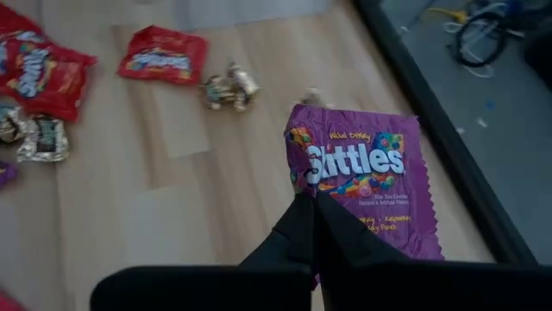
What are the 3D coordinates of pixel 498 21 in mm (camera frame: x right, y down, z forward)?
(1396, -866, 1778)

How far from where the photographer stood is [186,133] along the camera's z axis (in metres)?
0.283

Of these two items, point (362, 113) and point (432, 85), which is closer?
point (362, 113)

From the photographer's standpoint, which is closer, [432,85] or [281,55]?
[281,55]

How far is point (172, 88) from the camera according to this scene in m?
0.299

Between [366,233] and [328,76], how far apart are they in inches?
12.06

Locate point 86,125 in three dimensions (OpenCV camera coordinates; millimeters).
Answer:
(-182, -30, 265)

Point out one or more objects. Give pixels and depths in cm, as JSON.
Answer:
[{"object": "purple packet", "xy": [362, 182], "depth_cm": 11.5}]

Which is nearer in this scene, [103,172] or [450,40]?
[103,172]

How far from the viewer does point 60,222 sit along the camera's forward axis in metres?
0.230

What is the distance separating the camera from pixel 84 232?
230mm

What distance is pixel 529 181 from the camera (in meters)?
1.465

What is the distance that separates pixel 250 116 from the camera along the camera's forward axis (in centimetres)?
30.5

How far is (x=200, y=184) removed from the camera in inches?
10.45

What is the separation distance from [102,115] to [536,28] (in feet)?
9.005

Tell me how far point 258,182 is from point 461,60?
6.267 feet

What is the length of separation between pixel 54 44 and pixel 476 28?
225.5cm

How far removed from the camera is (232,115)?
30.1 cm
